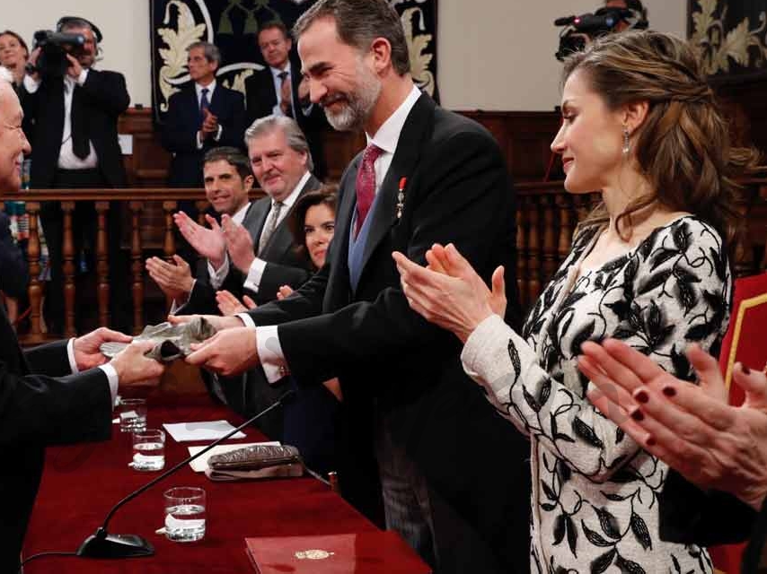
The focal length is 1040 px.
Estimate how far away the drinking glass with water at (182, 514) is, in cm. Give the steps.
Endpoints: (185, 486), (185, 542)
Physical size ≈ 10.6 cm
Size in the image = 542 - 486 = 56 px
Distance = focal length * physical size / size in the image = 1040 * 10.6 / 56 = 196.9 cm
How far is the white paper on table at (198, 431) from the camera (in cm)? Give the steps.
Endpoints: (169, 436), (242, 432)
Physical size ≈ 20.3 cm
Size in the image = sqrt((242 - 169)^2 + (436 - 432)^2) = 73 px
Distance = focal length * physical size / size in the image = 1040 * 20.3 / 73 = 289.2 cm
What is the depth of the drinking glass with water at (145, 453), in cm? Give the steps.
Endpoints: (148, 429), (148, 471)
Physical size ≈ 10.4 cm
Size in the image = 471 - 429 = 42 px
Distance = focal length * physical size / size in the image = 1040 * 10.4 / 42 = 257.5 cm
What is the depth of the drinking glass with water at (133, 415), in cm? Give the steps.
Endpoints: (132, 398), (132, 433)
Physical size ≈ 9.7 cm
Size in the image = 433 - 398 = 35 px
Distance = focal length * physical size / size in the image = 1040 * 9.7 / 35 = 288.2 cm
